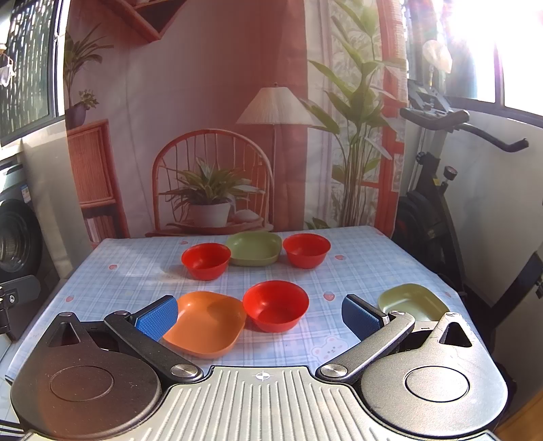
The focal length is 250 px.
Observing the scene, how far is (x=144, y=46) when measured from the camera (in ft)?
1.84

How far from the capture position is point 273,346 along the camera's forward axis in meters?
0.40

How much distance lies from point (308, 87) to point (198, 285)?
64.9 cm

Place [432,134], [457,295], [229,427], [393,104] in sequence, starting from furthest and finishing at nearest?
[432,134] → [393,104] → [457,295] → [229,427]

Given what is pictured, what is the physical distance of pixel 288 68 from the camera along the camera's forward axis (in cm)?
64.1

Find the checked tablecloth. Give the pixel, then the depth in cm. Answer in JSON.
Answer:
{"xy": [142, 271], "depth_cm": 59.6}

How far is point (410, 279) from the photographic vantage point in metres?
0.53

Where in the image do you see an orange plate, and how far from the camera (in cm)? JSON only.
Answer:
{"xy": [206, 322], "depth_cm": 44.5}

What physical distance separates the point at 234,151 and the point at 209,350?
587 millimetres

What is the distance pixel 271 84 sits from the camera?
2.176 feet

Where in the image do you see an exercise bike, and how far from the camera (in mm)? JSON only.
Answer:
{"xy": [437, 190], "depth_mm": 752}

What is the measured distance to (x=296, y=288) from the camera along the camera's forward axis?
462mm

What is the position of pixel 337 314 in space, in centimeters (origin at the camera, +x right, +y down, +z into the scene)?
(14.9, 14.9, 45.6)

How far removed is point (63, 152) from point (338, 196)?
4.451 feet

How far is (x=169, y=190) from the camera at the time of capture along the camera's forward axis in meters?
0.80

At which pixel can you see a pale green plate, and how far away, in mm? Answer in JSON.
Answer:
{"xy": [412, 302], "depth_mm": 451}

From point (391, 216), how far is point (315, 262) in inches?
20.51

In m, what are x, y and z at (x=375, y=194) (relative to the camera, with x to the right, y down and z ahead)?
(0.424, -0.155, 0.852)

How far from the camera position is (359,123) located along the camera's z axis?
0.74m

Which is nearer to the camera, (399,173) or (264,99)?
(264,99)

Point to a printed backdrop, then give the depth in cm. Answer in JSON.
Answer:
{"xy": [217, 119], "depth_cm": 70.3}

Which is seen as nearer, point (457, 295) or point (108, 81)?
point (457, 295)
